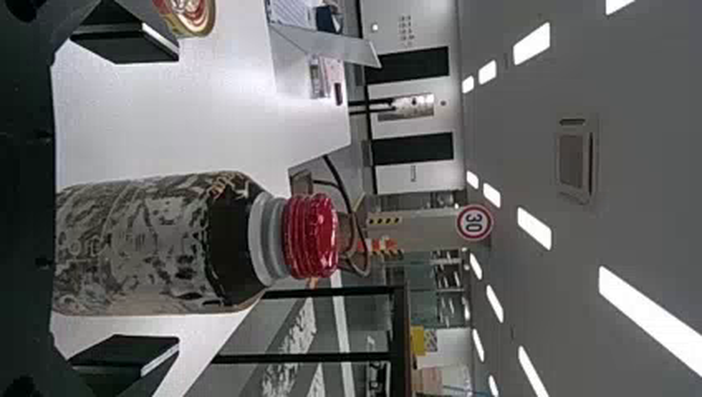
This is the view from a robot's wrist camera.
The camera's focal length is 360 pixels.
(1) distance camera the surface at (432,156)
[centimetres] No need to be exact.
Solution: That's 794 cm.
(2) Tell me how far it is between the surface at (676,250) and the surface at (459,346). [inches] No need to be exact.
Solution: 223 in
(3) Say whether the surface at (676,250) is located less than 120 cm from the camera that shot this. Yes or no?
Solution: no
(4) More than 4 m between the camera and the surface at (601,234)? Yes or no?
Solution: no
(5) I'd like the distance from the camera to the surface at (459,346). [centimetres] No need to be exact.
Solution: Close to 725 cm.
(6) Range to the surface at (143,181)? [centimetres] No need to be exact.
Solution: Approximately 17 cm.
